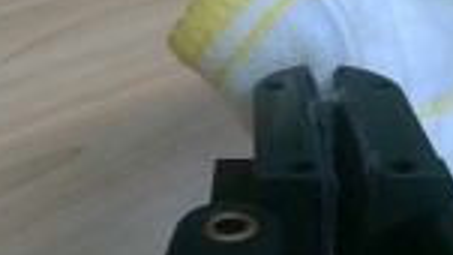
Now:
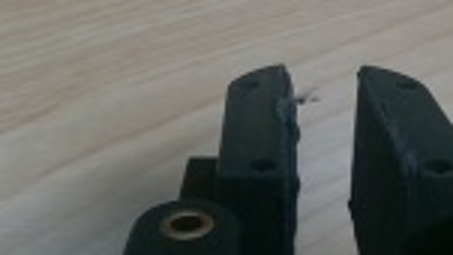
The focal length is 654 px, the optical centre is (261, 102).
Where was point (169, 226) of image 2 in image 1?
on the gripper
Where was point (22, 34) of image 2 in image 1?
out of view
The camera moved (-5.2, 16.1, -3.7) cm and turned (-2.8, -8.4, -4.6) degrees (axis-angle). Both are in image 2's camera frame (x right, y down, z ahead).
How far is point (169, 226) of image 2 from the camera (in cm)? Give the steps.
Match in image 1: it moves with the camera, so can't triangulate
Estimated depth ≈ 7.2 cm
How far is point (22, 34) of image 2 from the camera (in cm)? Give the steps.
Match in image 1: out of view, so can't triangulate
Estimated depth ≈ 14.9 cm
